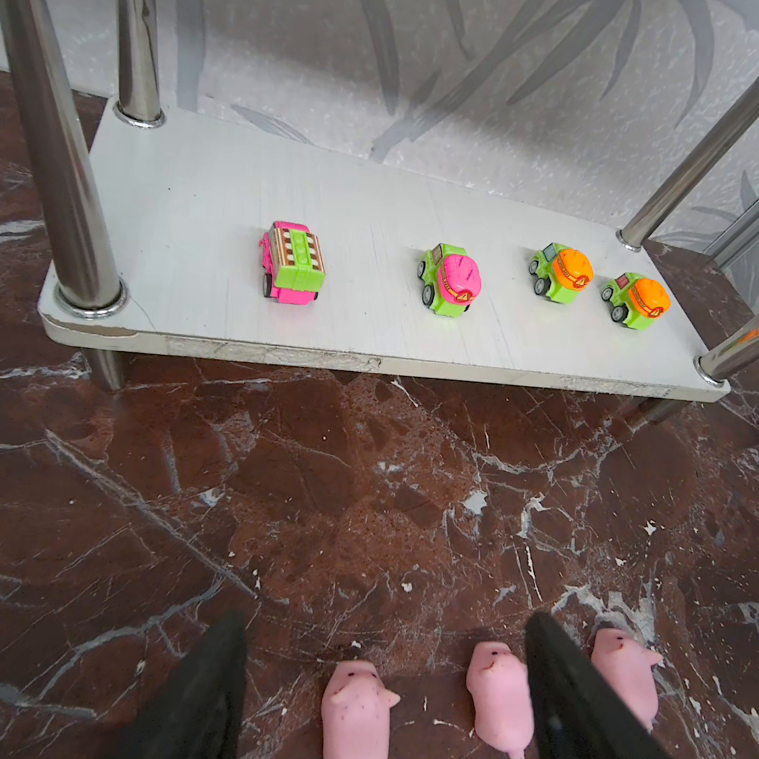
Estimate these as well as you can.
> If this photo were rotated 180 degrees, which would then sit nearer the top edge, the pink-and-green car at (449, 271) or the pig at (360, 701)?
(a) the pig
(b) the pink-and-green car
(a) the pig
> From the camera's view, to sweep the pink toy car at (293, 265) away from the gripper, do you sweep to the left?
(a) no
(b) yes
(b) yes
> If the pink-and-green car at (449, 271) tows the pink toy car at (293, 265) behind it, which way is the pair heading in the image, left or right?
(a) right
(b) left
(a) right
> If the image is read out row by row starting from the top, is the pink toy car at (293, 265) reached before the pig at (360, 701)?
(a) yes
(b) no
(a) yes
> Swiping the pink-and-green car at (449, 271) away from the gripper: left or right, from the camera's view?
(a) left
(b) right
(b) right
